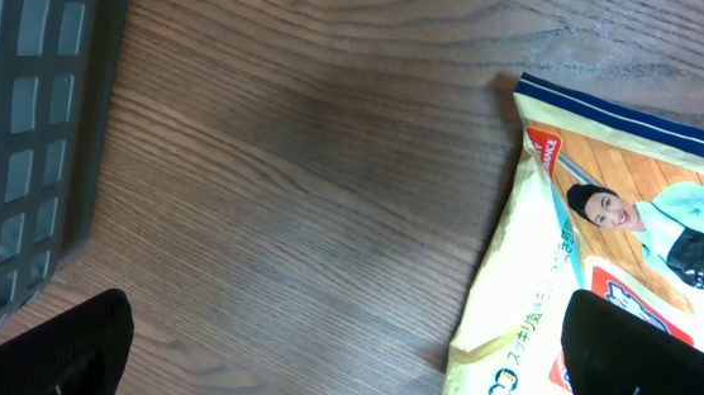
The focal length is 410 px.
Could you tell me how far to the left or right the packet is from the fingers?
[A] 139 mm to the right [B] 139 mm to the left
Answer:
[A]
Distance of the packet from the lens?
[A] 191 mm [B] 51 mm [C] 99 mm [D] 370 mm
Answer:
[A]
